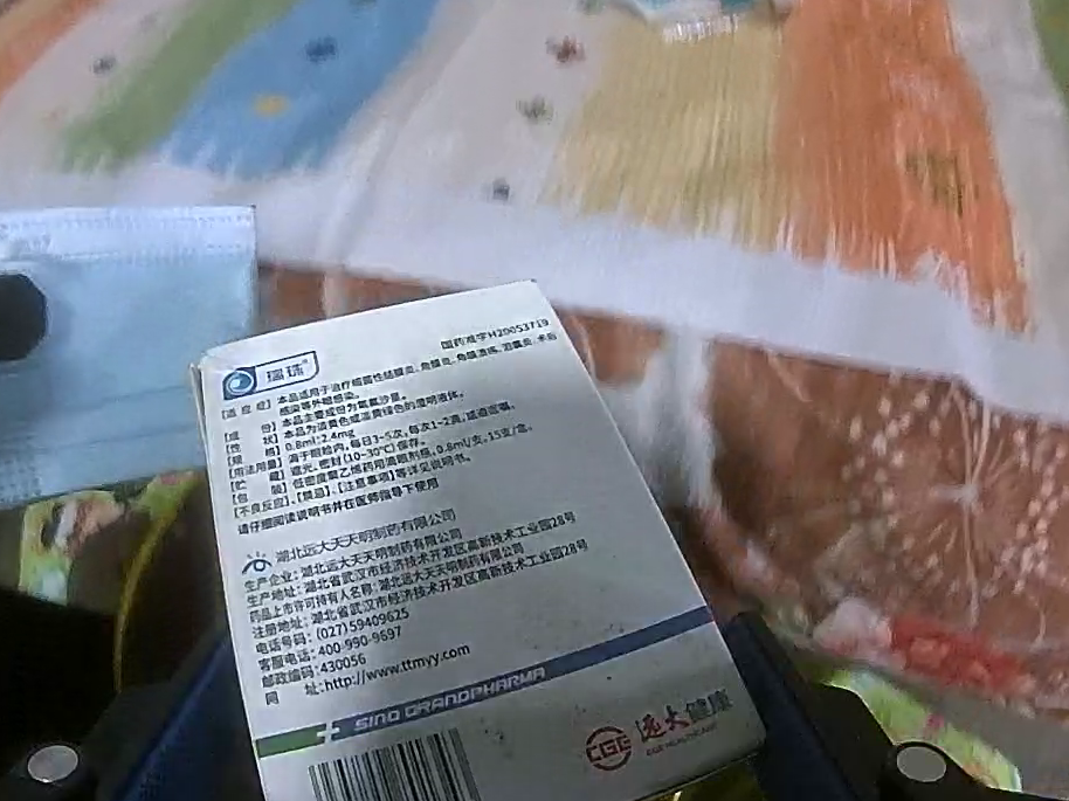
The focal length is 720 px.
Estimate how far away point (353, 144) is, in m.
0.32
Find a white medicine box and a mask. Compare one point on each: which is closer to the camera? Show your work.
White medicine box: at (449, 541), depth ≈ 10.9 cm
Mask: at (110, 354), depth ≈ 15.2 cm
Compare the depths: 10.9 < 15.2
Answer: white medicine box
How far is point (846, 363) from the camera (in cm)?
24.2
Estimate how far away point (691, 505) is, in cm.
30.1
